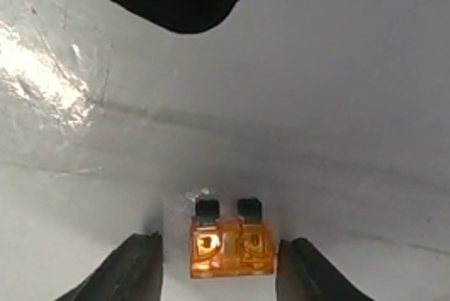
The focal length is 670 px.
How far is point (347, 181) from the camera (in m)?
0.14
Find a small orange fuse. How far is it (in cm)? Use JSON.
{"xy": [228, 249], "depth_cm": 14.1}
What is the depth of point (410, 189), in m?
0.15
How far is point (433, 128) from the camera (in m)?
0.14
